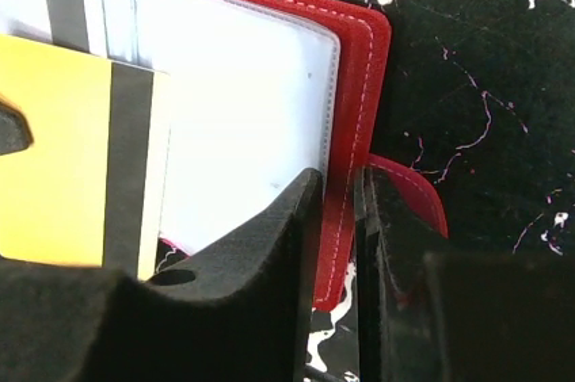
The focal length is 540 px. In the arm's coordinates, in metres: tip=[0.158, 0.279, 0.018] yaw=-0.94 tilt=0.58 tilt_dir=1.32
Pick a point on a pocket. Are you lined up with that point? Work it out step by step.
Pocket: at (61, 6)
Going straight down, the gripper lands at: (339, 175)
Offset right in the image ≈ -0.083 m
Offset up in the image ≈ 0.042 m
Image right, in the arm's axes = (cos(yaw), sin(yaw)) = (cos(-0.94), sin(-0.94)) = (0.590, -0.808)
Image up, in the arm's axes = (-sin(yaw), cos(yaw)) = (0.808, 0.590)
Move = offset right × image right + offset up × image up = -0.083 × (0.590, -0.808) + 0.042 × (0.808, 0.590) = (-0.015, 0.092) m
Target = tip + move = (0.158, 0.279) + (-0.015, 0.092) = (0.143, 0.371) m
Length of the move = √((-0.015)² + 0.092²) = 0.093 m
Lined up (within 0.02 m)? 0.093 ≥ 0.02, so no
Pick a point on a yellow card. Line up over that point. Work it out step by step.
Yellow card: at (61, 145)
Going straight down, the gripper lands at: (339, 175)
Offset right in the image ≈ -0.089 m
Offset up in the image ≈ -0.002 m
Image right, in the arm's axes = (cos(yaw), sin(yaw)) = (cos(-0.94), sin(-0.94)) = (0.590, -0.808)
Image up, in the arm's axes = (-sin(yaw), cos(yaw)) = (0.808, 0.590)
Move = offset right × image right + offset up × image up = -0.089 × (0.590, -0.808) + (-0.002) × (0.808, 0.590) = (-0.054, 0.071) m
Target = tip + move = (0.158, 0.279) + (-0.054, 0.071) = (0.104, 0.350) m
Length of the move = √((-0.054)² + 0.071²) = 0.089 m
Lined up already (within 0.02 m)? 0.089 ≥ 0.02, so no
